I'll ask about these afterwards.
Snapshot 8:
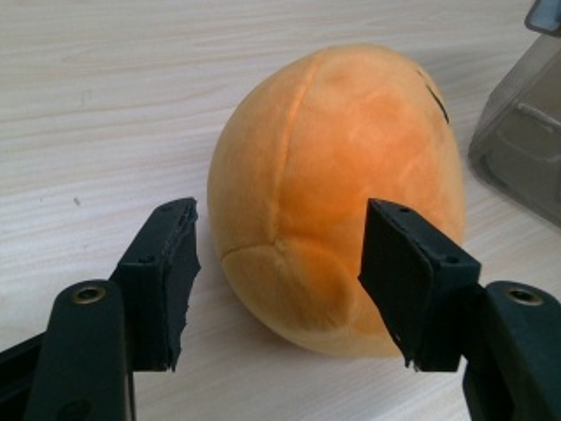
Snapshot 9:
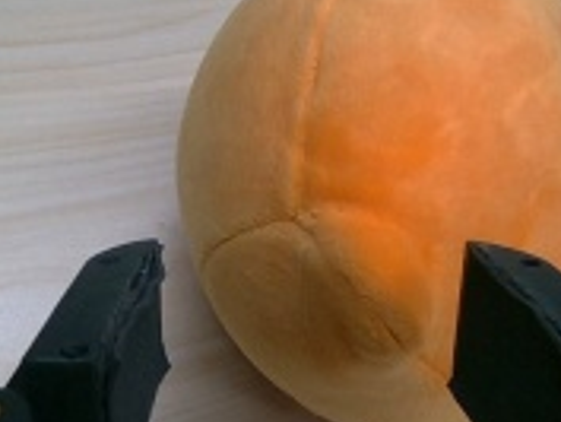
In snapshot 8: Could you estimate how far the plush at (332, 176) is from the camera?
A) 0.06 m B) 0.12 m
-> B
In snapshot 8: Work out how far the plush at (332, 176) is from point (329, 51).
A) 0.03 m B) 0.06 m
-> B
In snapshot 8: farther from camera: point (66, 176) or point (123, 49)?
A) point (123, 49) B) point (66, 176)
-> A
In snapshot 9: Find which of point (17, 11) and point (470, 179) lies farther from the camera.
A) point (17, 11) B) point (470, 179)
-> A
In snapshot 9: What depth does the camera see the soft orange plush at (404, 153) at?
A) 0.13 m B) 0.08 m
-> A
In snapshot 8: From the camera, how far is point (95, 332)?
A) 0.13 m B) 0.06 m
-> B
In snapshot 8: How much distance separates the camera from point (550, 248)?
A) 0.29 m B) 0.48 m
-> A
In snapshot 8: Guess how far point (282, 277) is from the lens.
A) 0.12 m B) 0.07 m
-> A
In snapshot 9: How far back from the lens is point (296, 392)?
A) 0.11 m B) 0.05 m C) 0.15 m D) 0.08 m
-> C
